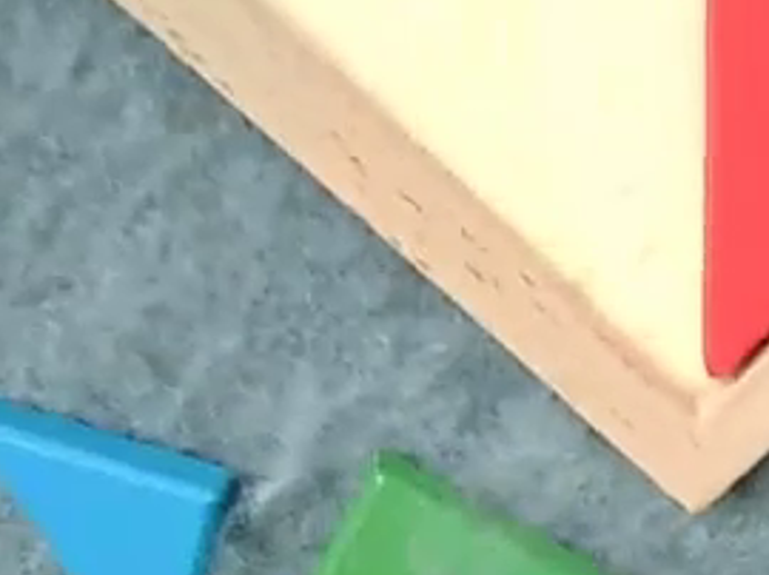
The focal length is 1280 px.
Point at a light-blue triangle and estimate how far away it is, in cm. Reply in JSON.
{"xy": [126, 510], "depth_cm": 16.6}
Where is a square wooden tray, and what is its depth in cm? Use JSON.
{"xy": [696, 431], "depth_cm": 16.0}
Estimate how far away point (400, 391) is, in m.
0.168
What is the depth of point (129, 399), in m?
0.169
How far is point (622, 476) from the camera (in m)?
0.173
